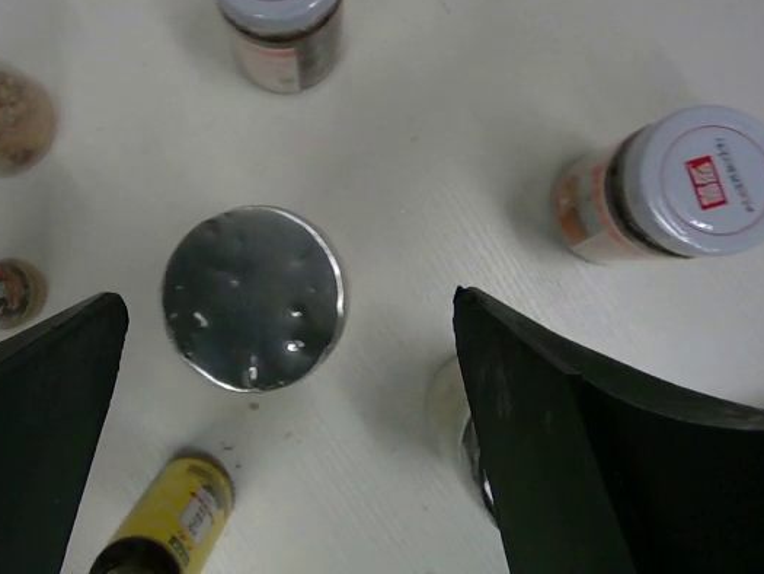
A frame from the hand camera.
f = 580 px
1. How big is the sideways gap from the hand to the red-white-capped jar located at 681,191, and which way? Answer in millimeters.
right 153
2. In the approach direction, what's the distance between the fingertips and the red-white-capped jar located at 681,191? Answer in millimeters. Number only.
74
